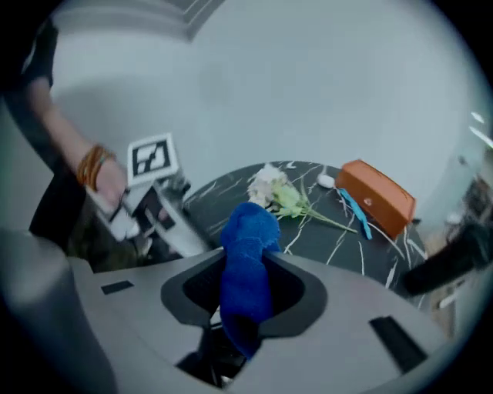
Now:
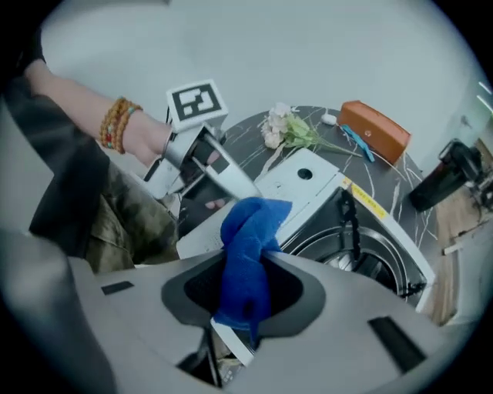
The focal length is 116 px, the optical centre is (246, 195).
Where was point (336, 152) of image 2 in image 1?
[328, 226]
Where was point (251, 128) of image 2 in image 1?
[240, 182]
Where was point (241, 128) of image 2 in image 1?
[231, 178]
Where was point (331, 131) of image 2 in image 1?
[326, 196]
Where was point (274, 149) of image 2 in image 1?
hidden
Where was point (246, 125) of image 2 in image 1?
[237, 176]
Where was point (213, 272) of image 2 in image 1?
on the gripper
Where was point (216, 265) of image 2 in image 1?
on the gripper
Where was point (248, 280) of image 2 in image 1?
on the gripper
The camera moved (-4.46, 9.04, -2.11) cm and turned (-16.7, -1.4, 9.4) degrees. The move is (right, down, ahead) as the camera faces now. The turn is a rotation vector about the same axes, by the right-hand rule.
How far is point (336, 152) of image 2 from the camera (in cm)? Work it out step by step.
In image 1: (328, 226)
Lens distortion: too large to triangulate
Estimated depth ≈ 26.6 cm
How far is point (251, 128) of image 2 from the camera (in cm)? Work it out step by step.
In image 1: (240, 182)
Lens distortion: too large to triangulate
Estimated depth ≈ 40.0 cm
